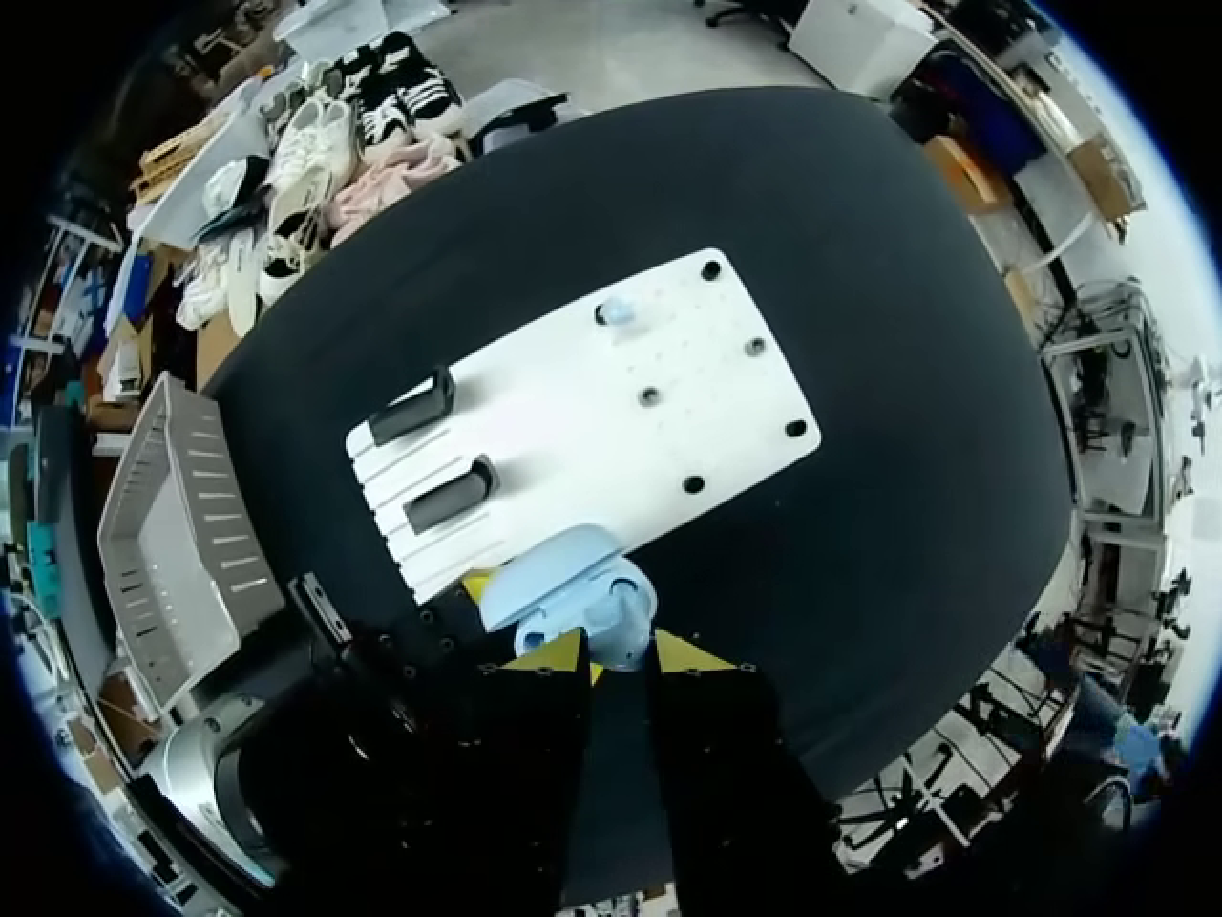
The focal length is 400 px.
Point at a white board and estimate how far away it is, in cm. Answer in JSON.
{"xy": [548, 400], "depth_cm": 24.4}
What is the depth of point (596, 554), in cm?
11.1
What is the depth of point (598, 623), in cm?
11.3
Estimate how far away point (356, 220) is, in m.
0.39
